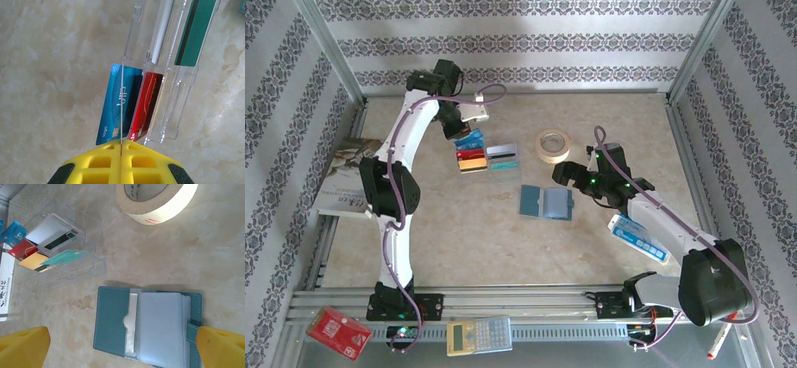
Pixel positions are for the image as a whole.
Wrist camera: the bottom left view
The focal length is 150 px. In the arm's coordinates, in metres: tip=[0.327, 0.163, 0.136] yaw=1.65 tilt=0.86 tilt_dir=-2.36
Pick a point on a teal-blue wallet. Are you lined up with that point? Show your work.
Teal-blue wallet: at (115, 318)
Spot straight below the gripper: (177, 319)
Offset right in the picture: about -0.100 m
Offset up in the picture: about -0.004 m
Picture right, in the arm's axes = (cos(yaw), sin(yaw)) = (cos(1.65), sin(1.65)) = (-0.079, 0.997)
Picture up, in the arm's axes = (-sin(yaw), cos(yaw)) = (-0.997, -0.079)
Move = offset right * picture right + offset up * picture up = -0.100 * (-0.079, 0.997) + (-0.004) * (-0.997, -0.079) = (0.012, -0.099) m
New position = tip + move = (0.327, 0.163) + (0.012, -0.099) = (0.339, 0.064) m
Distance to move = sqrt(0.012^2 + (-0.099)^2) = 0.100 m
Lined up (within 0.02 m)? 0.100 >= 0.02, so no
